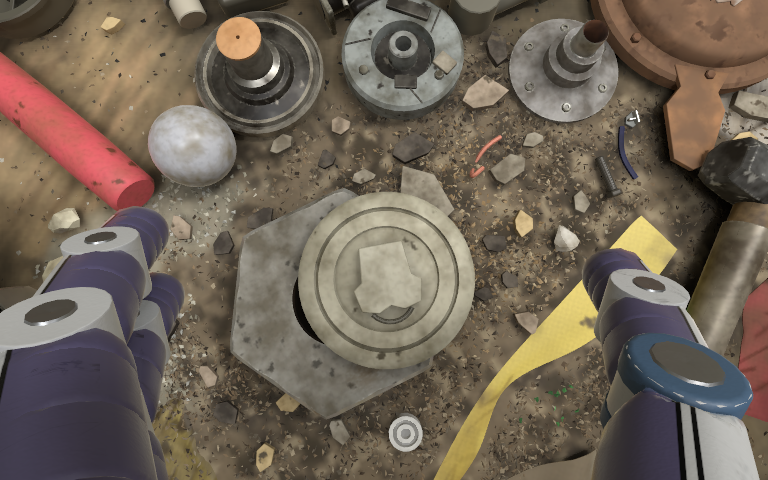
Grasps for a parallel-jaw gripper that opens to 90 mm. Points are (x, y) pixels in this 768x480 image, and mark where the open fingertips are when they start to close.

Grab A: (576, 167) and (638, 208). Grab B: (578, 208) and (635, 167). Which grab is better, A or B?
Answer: B

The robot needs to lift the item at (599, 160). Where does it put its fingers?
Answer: [[590, 148], [617, 207]]

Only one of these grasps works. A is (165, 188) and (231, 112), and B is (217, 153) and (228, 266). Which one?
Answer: A

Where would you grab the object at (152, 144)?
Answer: [[166, 193], [231, 108]]

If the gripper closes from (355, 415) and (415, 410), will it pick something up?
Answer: No

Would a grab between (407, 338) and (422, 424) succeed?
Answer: No

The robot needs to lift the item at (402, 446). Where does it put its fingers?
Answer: [[374, 433], [434, 426]]

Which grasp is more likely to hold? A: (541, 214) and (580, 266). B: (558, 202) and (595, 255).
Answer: A

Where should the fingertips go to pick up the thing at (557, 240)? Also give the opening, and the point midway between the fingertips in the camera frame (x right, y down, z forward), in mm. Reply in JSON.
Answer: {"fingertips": [[554, 214], [568, 264]], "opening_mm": 42, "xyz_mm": [145, -1, 321]}

